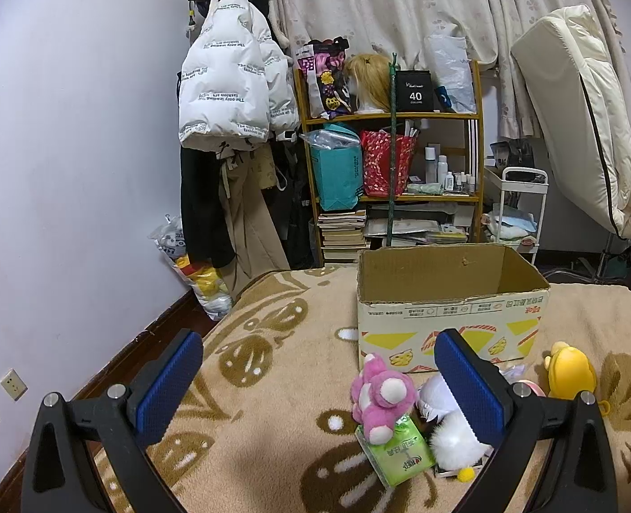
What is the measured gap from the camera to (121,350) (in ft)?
2.894

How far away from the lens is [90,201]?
0.741m

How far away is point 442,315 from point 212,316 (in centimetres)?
113.1

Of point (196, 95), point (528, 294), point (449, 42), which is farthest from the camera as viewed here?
point (449, 42)

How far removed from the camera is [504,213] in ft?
2.877

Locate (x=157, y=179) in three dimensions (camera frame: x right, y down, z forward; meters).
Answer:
(-0.677, -0.327, 1.006)

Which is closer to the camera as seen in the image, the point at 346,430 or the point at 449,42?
the point at 346,430

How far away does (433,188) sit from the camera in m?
0.997

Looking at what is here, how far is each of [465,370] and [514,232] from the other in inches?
39.03

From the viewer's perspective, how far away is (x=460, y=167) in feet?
3.593

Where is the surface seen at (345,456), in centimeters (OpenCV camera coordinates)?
(3.0, 20.3, 22.5)

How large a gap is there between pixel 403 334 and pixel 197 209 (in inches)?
34.74

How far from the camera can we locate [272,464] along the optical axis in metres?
0.224

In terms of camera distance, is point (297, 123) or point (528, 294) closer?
point (528, 294)

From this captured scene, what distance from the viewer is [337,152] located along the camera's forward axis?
0.933 meters

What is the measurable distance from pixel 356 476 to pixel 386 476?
0.036 metres

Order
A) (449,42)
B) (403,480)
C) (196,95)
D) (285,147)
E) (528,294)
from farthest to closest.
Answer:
(285,147)
(449,42)
(196,95)
(528,294)
(403,480)

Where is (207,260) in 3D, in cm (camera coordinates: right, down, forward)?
(-43.5, 1.9, 105.2)

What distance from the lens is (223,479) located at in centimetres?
20.5

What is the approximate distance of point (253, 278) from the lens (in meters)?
1.202

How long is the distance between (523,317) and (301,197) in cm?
104.8

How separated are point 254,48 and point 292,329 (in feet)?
2.790

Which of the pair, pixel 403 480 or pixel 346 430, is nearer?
pixel 403 480
